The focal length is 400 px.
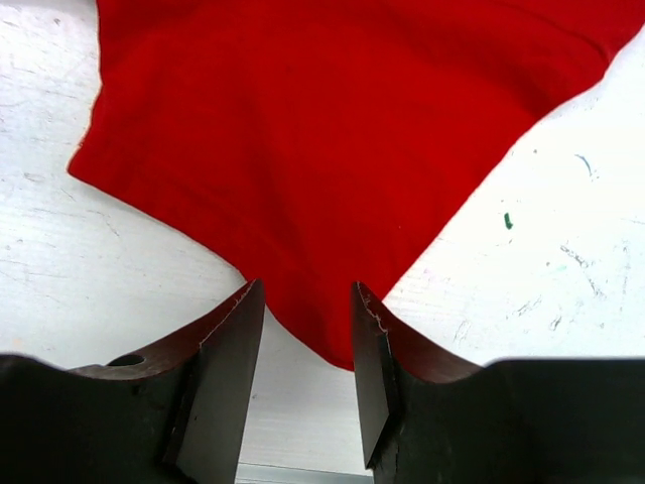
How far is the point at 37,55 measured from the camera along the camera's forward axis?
0.518 ft

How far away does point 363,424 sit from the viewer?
0.354 ft

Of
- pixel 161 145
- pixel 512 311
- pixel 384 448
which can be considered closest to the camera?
pixel 384 448

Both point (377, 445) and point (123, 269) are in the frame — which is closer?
point (377, 445)

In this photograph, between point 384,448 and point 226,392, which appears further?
point 226,392

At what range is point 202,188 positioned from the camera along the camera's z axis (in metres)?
0.174

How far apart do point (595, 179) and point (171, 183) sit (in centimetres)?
19.9

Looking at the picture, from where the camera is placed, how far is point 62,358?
0.617 feet

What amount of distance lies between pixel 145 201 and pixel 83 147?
0.033m

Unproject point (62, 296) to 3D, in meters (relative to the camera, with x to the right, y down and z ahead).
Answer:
(-0.121, 0.023, 0.181)

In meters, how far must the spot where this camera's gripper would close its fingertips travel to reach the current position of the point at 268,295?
0.043

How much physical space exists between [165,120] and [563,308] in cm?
21.3

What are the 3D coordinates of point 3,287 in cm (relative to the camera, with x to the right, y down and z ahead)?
(-14.6, 1.8, 17.8)

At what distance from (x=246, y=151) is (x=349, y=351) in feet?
0.353

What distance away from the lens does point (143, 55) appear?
0.160 m

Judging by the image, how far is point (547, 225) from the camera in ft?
0.632

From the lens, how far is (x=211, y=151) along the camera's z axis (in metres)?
0.171

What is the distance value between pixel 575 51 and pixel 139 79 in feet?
0.618

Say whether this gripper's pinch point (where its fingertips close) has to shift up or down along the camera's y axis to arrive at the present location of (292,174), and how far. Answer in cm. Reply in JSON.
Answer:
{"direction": "up", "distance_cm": 4.9}

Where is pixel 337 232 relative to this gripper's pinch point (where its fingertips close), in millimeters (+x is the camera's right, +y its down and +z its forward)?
(13, -24, 35)

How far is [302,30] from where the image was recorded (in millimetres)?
164

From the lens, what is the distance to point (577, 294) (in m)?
0.203

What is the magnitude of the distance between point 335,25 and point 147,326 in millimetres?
160

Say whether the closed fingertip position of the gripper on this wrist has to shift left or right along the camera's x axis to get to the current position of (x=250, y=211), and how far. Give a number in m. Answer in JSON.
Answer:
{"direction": "left", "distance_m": 0.026}

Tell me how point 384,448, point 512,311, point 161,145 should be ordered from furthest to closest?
1. point 512,311
2. point 161,145
3. point 384,448

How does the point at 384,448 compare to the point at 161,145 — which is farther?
the point at 161,145

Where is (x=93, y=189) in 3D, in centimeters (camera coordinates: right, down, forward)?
(-10.1, -2.6, 17.2)
